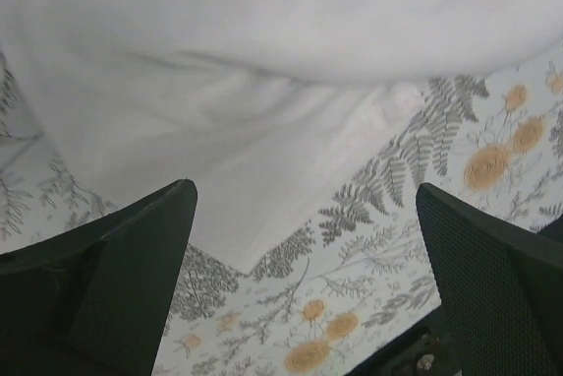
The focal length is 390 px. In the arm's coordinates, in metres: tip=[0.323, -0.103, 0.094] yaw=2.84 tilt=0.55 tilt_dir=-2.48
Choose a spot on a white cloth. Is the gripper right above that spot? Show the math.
White cloth: at (171, 33)
Where the gripper would land: (258, 118)
Gap right in the image ~ -0.040 m
Gap up in the image ~ 0.049 m
Image right, in the arm's axes = (cos(yaw), sin(yaw)) = (cos(2.84), sin(2.84)) = (-0.955, 0.297)
Image up, in the arm's axes = (-sin(yaw), cos(yaw)) = (-0.297, -0.955)
Move = gap right * image right + gap up * image up = -0.040 * (-0.955, 0.297) + 0.049 * (-0.297, -0.955) = (0.024, -0.059) m
New position = tip + move = (0.323, -0.103) + (0.024, -0.059) = (0.347, -0.162) m
Distance to move = sqrt(0.024**2 + (-0.059)**2) = 0.064 m
Lined up (within 0.02 m)? 0.064 >= 0.02, so no
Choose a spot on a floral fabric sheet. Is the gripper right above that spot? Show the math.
Floral fabric sheet: at (523, 140)
Where the gripper would land: (258, 118)
Gap right in the image ~ 0.205 m
Gap up in the image ~ -0.043 m
Image right, in the arm's axes = (cos(yaw), sin(yaw)) = (cos(2.84), sin(2.84)) = (-0.955, 0.297)
Image up, in the arm's axes = (-sin(yaw), cos(yaw)) = (-0.297, -0.955)
Move = gap right * image right + gap up * image up = 0.205 * (-0.955, 0.297) + (-0.043) * (-0.297, -0.955) = (-0.183, 0.102) m
New position = tip + move = (0.323, -0.103) + (-0.183, 0.102) = (0.140, -0.001) m
Distance to move = sqrt((-0.183)**2 + 0.102**2) = 0.210 m
Lined up (within 0.02 m)? 0.210 >= 0.02, so no
